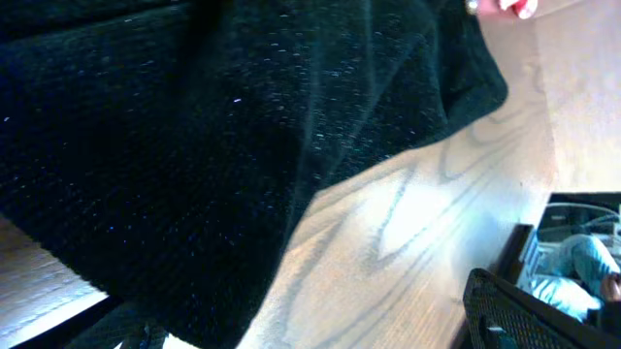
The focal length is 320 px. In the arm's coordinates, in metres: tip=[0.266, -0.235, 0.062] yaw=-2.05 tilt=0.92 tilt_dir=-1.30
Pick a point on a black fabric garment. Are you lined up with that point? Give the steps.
Black fabric garment: pixel (197, 111)
Spot straight below the gripper: (201, 258)
Offset right in the image ~ -0.017 m
Offset up in the image ~ 0.062 m
Image right, in the arm's axes = (cos(yaw), sin(yaw)) = (cos(-2.05), sin(-2.05)) = (-0.461, -0.887)
Image up, in the arm's axes = (-sin(yaw), cos(yaw)) = (0.887, -0.461)
Move = offset right * image right + offset up * image up = -0.017 * (-0.461, -0.887) + 0.062 * (0.887, -0.461) = (0.063, -0.014) m
Goal = tip + move = (0.266, -0.235) + (0.063, -0.014) = (0.329, -0.249) m
Distance to move = sqrt(0.063**2 + (-0.014)**2) = 0.065 m
Lined up (within 0.02 m)? 0.065 >= 0.02, so no
